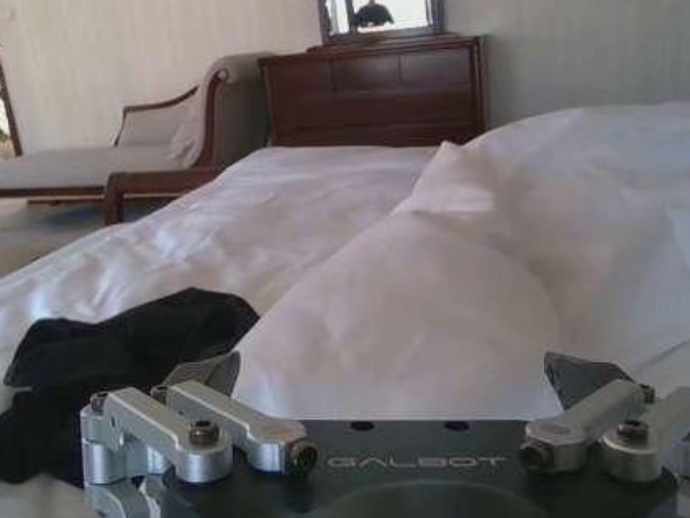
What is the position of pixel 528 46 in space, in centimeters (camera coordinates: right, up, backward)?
(98.6, 114.3, -335.7)

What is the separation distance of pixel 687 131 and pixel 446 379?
0.40 m

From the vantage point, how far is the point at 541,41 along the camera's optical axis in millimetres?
3329

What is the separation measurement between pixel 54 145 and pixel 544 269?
4.57m

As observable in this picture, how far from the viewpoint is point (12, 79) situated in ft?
14.18

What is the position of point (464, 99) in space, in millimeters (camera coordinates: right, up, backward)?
(585, 784, -3088)

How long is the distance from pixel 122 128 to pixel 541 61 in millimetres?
2603

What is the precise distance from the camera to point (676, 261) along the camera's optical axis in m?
0.46

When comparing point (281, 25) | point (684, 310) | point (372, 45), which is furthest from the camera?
point (281, 25)

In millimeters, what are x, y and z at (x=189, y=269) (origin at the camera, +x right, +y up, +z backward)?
(-233, -15, -972)

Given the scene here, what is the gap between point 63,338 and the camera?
633 mm

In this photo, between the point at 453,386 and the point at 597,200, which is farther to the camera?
the point at 597,200

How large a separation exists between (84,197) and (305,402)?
12.170ft

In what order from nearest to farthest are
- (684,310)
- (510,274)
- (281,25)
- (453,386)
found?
(453,386)
(510,274)
(684,310)
(281,25)

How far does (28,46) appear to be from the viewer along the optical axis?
419.6 cm

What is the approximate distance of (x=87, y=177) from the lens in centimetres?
357.7

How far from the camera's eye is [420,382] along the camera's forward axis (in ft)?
0.83

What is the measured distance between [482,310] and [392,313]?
0.04 metres

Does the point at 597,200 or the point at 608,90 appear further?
the point at 608,90

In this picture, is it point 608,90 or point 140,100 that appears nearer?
point 608,90

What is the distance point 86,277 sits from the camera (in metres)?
1.02

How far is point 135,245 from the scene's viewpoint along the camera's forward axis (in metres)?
1.18

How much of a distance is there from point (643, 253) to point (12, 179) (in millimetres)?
3927
